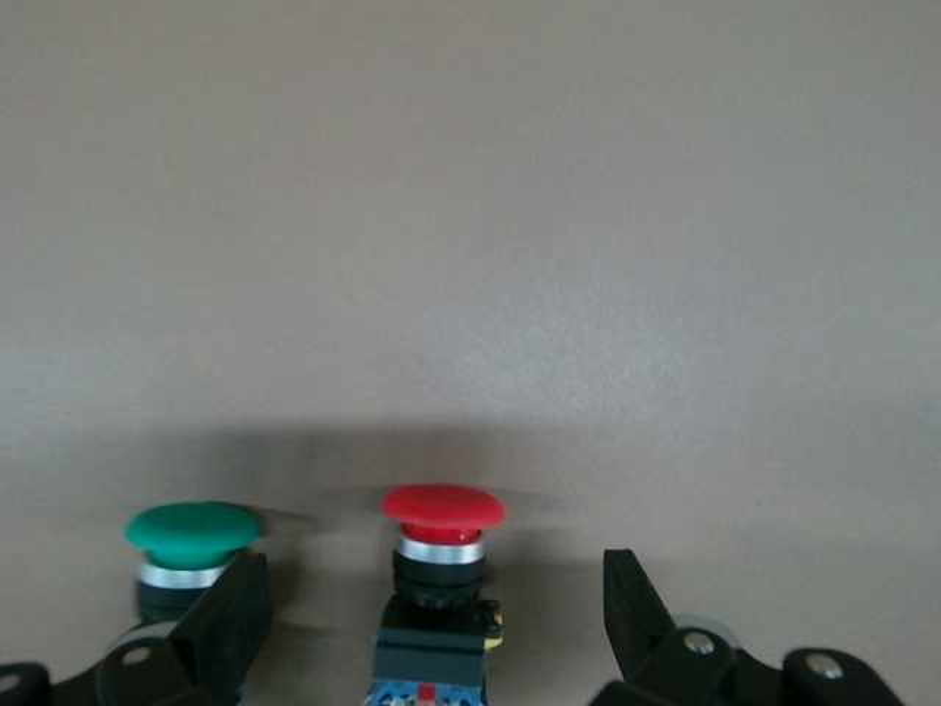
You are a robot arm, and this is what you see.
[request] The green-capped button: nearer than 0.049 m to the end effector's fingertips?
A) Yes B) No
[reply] B
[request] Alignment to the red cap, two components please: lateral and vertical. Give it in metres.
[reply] Right by 0.000 m, up by 0.009 m
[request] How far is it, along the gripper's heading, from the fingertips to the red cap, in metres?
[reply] 0.014 m
